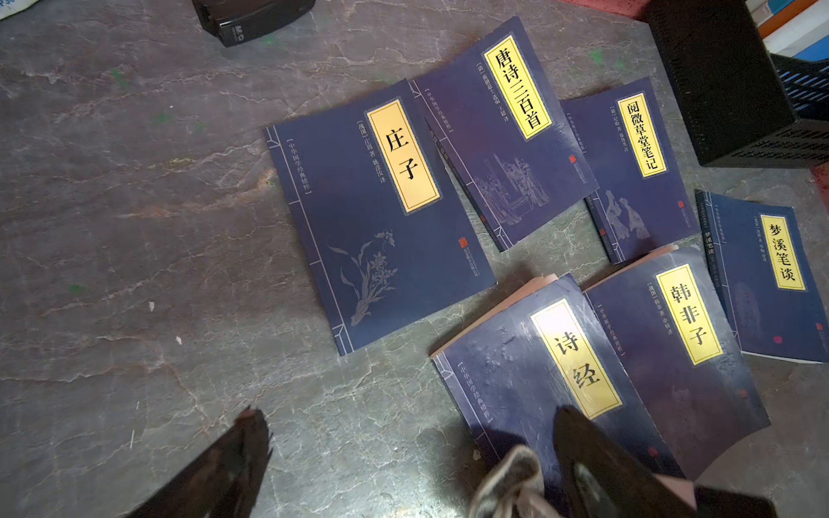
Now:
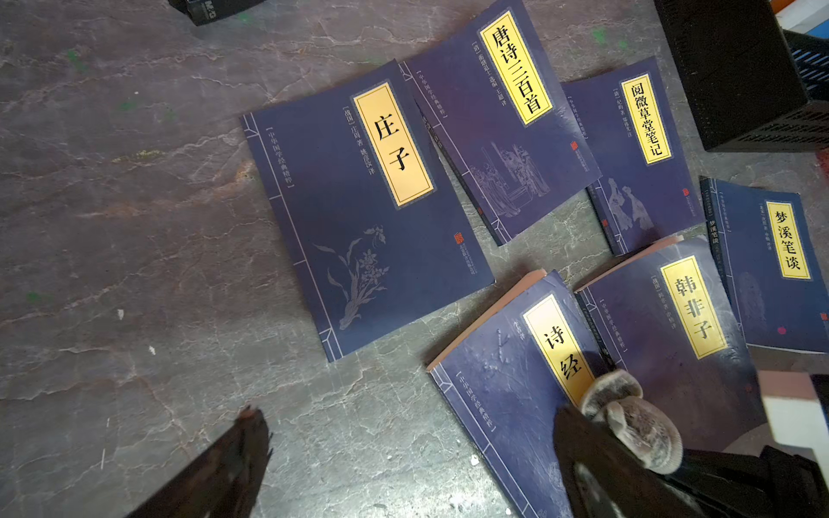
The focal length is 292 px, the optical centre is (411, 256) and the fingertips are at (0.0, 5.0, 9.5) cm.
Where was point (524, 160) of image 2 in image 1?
[525, 172]
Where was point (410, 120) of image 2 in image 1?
[419, 133]
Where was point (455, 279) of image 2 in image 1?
[459, 280]
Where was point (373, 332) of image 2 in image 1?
[381, 328]
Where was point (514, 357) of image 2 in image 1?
[518, 356]
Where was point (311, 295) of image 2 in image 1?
[325, 293]
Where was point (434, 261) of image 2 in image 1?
[439, 263]
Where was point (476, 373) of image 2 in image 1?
[477, 366]
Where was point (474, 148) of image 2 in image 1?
[478, 160]
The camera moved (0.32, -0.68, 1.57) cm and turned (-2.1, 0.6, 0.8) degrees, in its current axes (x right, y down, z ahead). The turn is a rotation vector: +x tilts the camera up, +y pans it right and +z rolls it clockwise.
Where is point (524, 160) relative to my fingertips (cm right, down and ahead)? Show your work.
Match in image 1: (525, 172)
Lens distortion: small
Corrected for the turn = (525, 172) rotated by (2.1, -0.6, -0.8) degrees = (522, 159)
Disparity in x = 522 - 524 = -2 px, too small to triangulate
Depth by eye ~ 28.3 cm
Right of the camera ~ 11.1 cm
Down from the camera ~ -8.8 cm
Offset = (right, down, depth) - fingertips = (11.1, -8.8, 28.3) - (0.0, 5.0, 9.5) = (11.1, -13.8, 18.8) cm
Would the fingertips close on that exact spot? no
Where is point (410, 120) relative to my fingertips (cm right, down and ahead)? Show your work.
Match in image 1: (419, 133)
Lens distortion: small
Corrected for the turn = (419, 133) rotated by (2.1, -0.6, -0.8) degrees = (414, 120)
Disparity in x = 414 - 410 = 4 px, too small to triangulate
Depth by eye ~ 23.3 cm
Right of the camera ~ 0.0 cm
Down from the camera ~ -10.2 cm
Offset = (right, down, depth) - fingertips = (0.0, -10.2, 23.3) - (0.0, 5.0, 9.5) = (0.0, -15.2, 13.8) cm
Would the fingertips close on that exact spot? no
